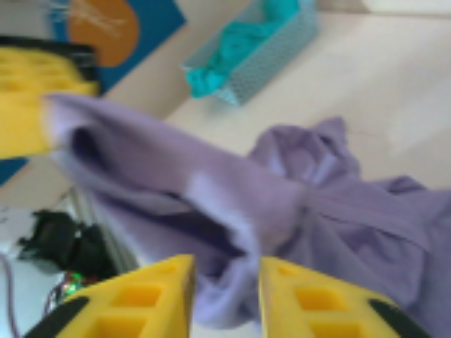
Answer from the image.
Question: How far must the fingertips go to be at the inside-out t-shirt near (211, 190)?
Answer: 3 cm

